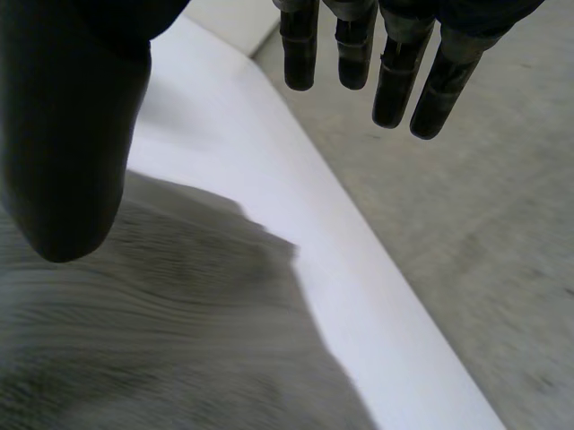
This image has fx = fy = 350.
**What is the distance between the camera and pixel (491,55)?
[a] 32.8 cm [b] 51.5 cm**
b

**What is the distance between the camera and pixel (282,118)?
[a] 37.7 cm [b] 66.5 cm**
b

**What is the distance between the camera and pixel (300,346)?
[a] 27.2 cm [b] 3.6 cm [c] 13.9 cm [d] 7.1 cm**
a

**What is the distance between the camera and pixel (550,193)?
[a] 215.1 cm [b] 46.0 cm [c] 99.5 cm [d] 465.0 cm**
b

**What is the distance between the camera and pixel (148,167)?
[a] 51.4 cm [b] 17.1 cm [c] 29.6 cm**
c

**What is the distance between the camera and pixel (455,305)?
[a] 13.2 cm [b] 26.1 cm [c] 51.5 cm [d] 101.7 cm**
c

